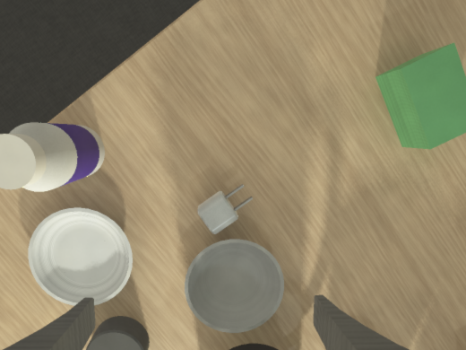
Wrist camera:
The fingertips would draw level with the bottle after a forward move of 9 centimeters.
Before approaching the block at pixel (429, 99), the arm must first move 16 centimeters right and 8 centimeters up.
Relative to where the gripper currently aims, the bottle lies 9 centimeters left and 5 centimeters up.
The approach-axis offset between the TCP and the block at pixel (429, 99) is 15 centimeters.
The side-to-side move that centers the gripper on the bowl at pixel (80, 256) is 11 centimeters left.
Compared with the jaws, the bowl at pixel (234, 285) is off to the right.
